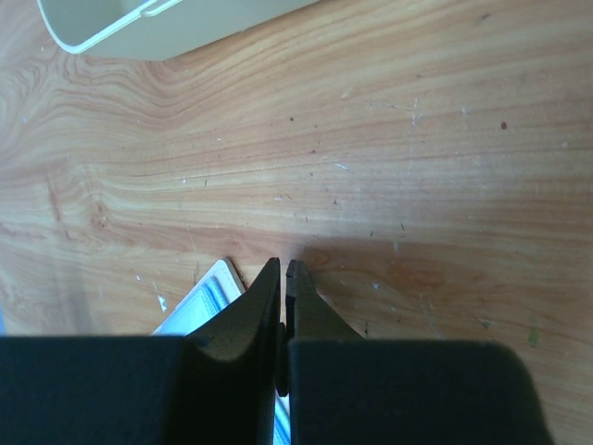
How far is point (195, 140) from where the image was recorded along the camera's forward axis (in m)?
0.183

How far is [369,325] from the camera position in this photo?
0.136 m

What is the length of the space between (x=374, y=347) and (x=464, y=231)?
8.5 cm

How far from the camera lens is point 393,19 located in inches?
4.33

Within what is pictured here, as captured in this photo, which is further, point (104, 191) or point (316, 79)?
point (104, 191)

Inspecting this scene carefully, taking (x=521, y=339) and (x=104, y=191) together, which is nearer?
(x=521, y=339)

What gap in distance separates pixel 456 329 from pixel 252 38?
122 mm

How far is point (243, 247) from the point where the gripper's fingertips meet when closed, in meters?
0.033

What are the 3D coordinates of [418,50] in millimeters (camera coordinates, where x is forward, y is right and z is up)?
(107, 33, 47)

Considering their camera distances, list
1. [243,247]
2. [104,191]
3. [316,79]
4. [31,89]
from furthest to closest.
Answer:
1. [31,89]
2. [104,191]
3. [243,247]
4. [316,79]

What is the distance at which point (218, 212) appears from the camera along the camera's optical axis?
0.181 m

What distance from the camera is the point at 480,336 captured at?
0.361 feet

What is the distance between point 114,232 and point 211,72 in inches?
5.68

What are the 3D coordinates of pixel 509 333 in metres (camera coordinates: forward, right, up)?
(0.105, 0.057, -0.030)

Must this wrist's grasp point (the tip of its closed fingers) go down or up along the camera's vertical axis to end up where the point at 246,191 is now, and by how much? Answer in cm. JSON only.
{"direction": "up", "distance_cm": 3.1}

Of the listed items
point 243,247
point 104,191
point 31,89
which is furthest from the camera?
point 31,89

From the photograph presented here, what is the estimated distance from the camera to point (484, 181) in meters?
0.102

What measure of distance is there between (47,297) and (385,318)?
15.14 inches

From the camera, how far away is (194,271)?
204mm

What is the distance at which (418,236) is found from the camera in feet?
0.385

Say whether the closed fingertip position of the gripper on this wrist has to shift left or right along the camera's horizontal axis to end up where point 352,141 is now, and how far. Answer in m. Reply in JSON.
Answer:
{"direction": "right", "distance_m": 0.021}

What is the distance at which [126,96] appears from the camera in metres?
0.218

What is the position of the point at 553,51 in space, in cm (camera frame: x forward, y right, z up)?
(8.7, 5.8, 3.8)

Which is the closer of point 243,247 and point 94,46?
point 94,46

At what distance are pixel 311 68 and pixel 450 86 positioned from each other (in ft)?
0.158

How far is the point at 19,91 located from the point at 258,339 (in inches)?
14.59

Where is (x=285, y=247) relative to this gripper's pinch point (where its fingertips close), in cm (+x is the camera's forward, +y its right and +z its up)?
(0.7, -0.1, 0.9)
